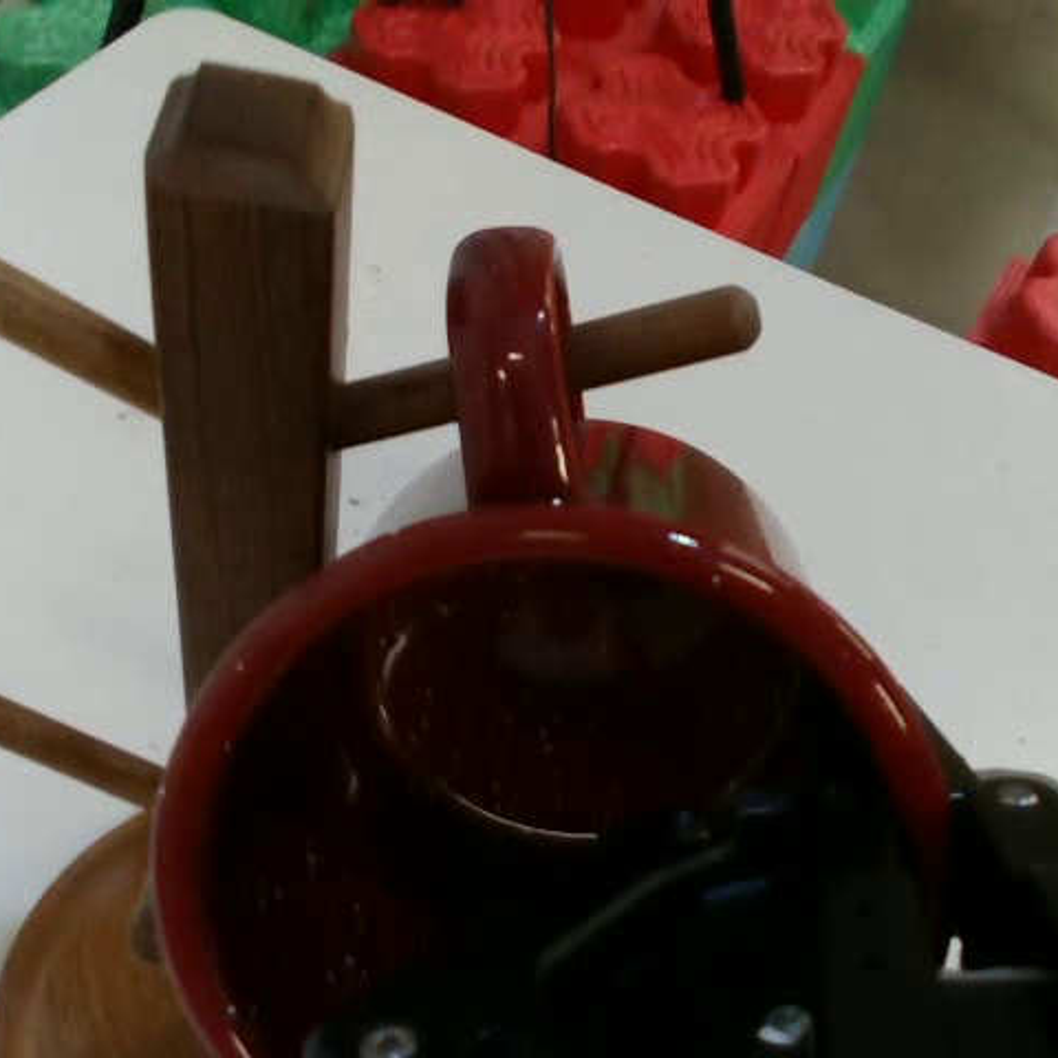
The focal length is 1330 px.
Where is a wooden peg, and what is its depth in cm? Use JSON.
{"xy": [250, 155], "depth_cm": 15.1}
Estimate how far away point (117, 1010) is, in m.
0.379
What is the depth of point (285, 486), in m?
0.192
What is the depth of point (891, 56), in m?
1.096
